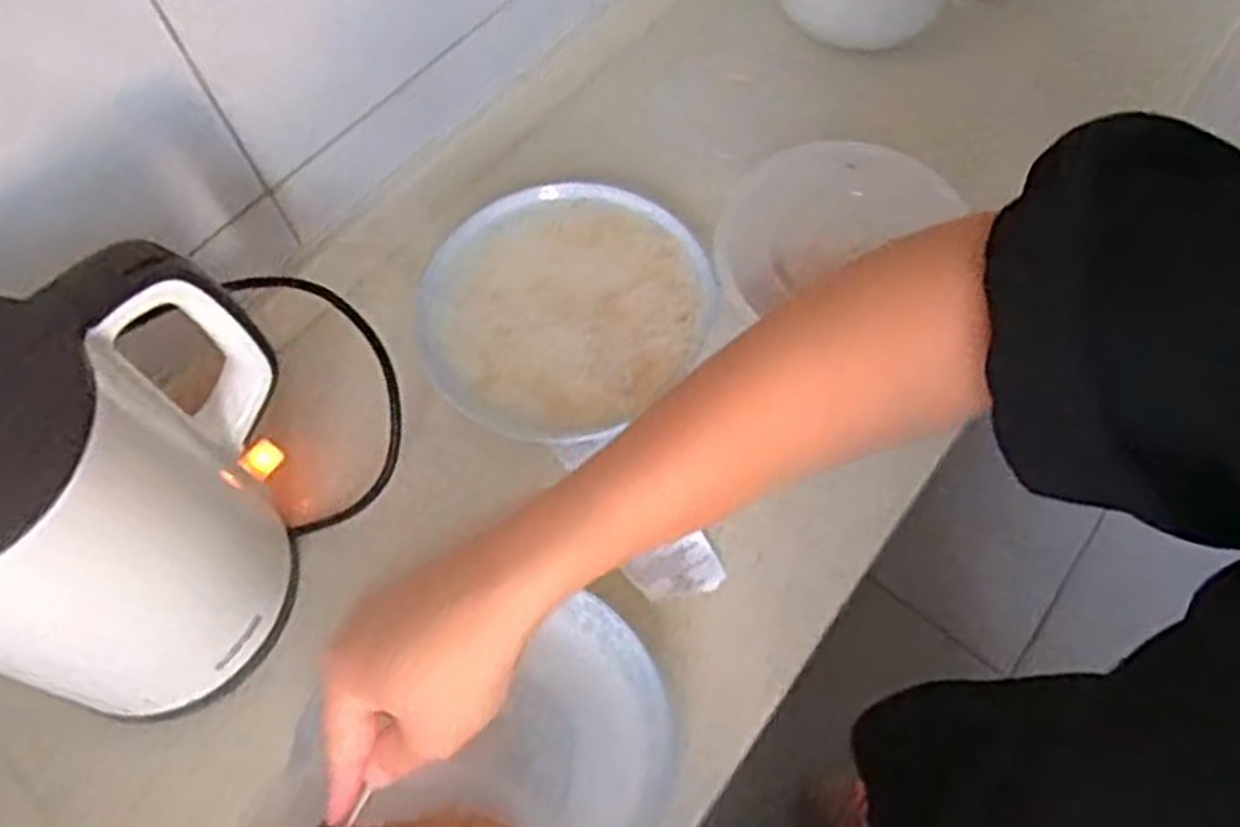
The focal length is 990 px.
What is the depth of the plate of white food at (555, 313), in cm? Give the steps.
Endpoints: (416, 316), (713, 316)
True span ≈ 20.2 cm
Span in the image = 713 − 416 = 297 px
Depth = focal length × true span / span in the image = 990 × 20.2 / 297 = 67.3 cm
